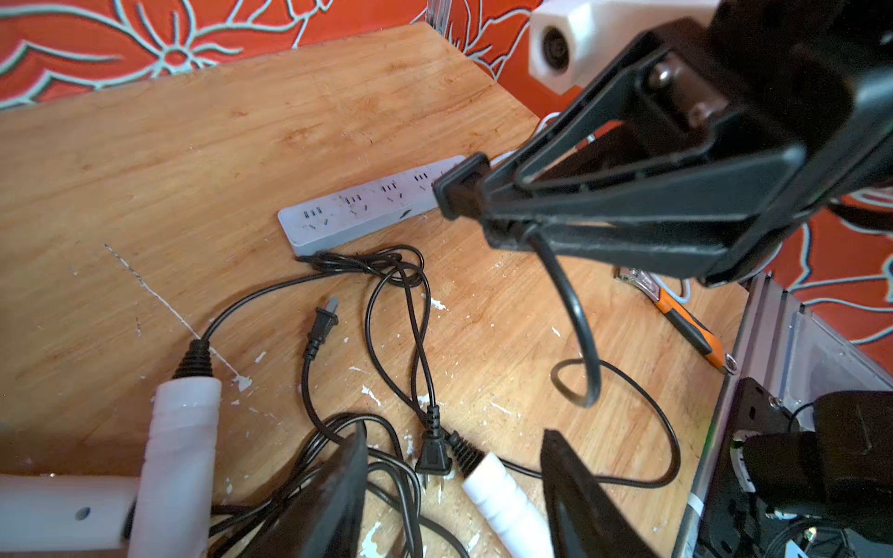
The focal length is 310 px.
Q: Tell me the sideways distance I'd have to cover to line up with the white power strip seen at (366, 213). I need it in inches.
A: 3 inches to the left
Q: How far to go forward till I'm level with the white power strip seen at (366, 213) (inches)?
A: Around 10 inches
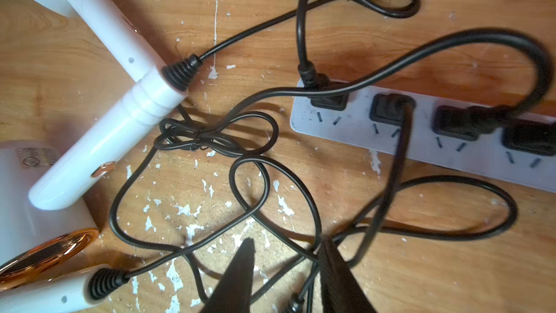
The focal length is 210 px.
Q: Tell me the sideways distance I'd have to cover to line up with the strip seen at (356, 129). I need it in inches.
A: 2 inches to the right
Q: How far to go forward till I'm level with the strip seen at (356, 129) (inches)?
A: Around 3 inches
